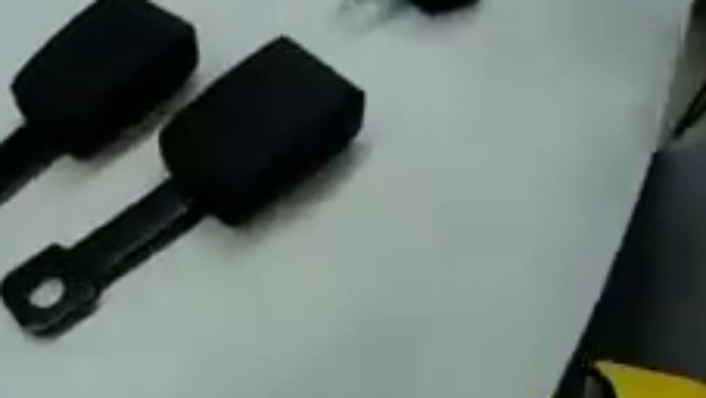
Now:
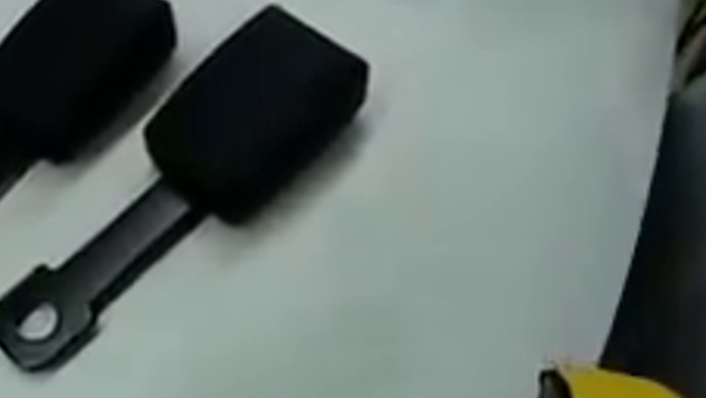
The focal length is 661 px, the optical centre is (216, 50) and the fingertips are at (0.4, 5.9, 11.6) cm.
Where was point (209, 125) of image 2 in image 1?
[219, 137]
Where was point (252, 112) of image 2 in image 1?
[259, 128]
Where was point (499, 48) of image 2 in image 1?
[500, 91]
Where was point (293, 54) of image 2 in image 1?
[300, 80]
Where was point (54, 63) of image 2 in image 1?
[85, 71]
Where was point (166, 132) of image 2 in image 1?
[178, 139]
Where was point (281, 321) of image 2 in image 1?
[270, 313]
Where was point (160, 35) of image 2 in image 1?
[183, 55]
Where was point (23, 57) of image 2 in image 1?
[58, 64]
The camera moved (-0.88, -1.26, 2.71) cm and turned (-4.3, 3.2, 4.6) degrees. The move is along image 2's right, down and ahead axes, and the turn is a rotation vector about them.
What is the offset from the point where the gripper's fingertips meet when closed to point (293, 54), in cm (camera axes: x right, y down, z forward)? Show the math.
Match in image 1: (300, 80)
Lens distortion: small
Corrected for the turn = (300, 80) rotated by (4.3, -3.2, -4.6) degrees = (263, 25)
Parallax in x = 263 - 293 = -30 px
Pixels from centre = 263 - 216 = 47 px
Depth = (focal length · move right - pixels from centre · move ahead) / parallax = (661 · (-0.88) - 47 · 2.71) / (-30) = (-581.68 - 127.37) / (-30) = -709.05 / (-30) = 23.6 cm
Right of the camera = (x - centre x) · depth / focal length = (293 - 216) · 23.6 / 661 = 2.7 cm
Down from the camera = (y - centre y) · depth / focal length = (54 - 50) · 23.6 / 661 = 0.1 cm
From the fingertips = (right, down, depth) - fingertips = (2.7, 0.1, 23.6) - (0.4, 5.9, 11.6) = (2.3, -5.8, 12.0) cm
Between the fingers? no
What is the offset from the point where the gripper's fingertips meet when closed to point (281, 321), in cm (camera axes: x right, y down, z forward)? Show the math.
Match in image 1: (270, 313)
Lens distortion: significant, but it mostly cancels in the depth
Corrected for the turn = (270, 313) rotated by (4.3, -3.2, -4.6) degrees = (250, 253)
Parallax in y = 253 - 321 = -68 px
Pixels from centre = 253 - 50 = 203 px
Depth = (focal length · move down - pixels from centre · move ahead) / parallax = (661 · (-1.26) - 203 · 2.71) / (-68) = (-832.86 - 550.13) / (-68) = -1382.99 / (-68) = 20.3 cm
Right of the camera ≈ 2.1 cm
Down from the camera ≈ 8.9 cm
From the fingertips = (right, down, depth) - fingertips = (2.1, 8.9, 20.3) - (0.4, 5.9, 11.6) = (1.7, 3.0, 8.7) cm
Between the fingers? no
